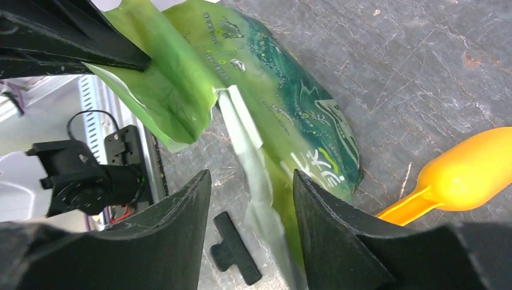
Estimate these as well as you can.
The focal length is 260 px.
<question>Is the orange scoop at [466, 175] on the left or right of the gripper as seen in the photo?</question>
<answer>right</answer>
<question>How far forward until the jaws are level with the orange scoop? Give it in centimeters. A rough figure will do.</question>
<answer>roughly 5 cm</answer>
